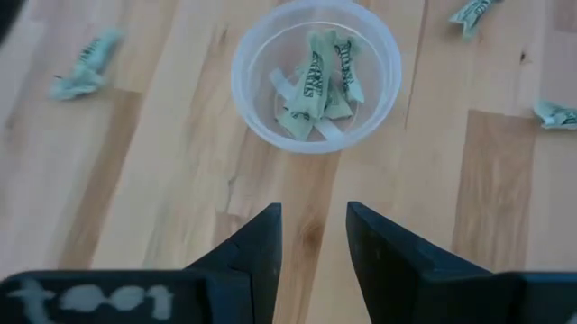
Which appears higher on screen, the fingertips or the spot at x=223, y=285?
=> the fingertips
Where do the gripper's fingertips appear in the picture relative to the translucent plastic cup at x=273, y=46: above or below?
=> below
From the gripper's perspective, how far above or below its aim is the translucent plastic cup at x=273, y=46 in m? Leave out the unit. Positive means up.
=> 0.064
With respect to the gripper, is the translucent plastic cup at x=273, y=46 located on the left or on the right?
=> left
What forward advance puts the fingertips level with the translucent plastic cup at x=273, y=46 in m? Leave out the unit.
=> 0.132
